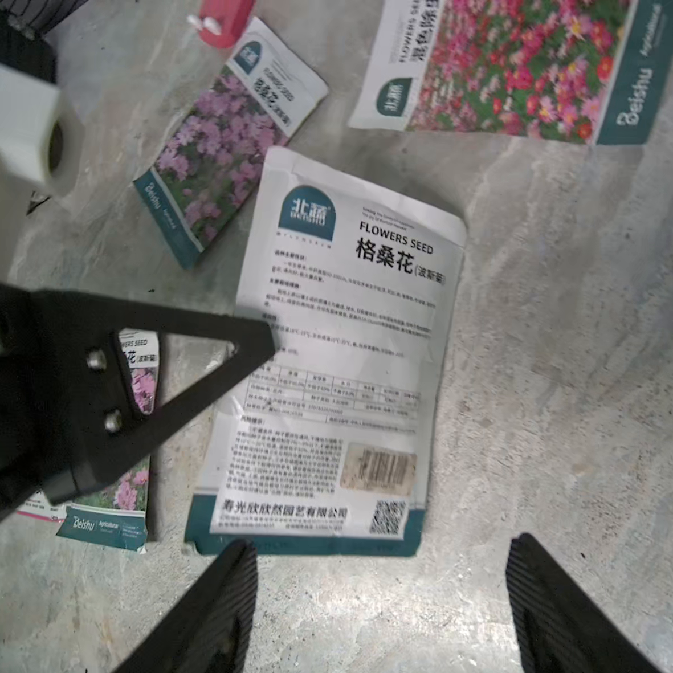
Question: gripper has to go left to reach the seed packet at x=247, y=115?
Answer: yep

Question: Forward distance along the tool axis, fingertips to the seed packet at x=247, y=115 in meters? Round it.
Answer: 0.28m

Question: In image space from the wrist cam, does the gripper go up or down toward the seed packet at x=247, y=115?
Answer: up

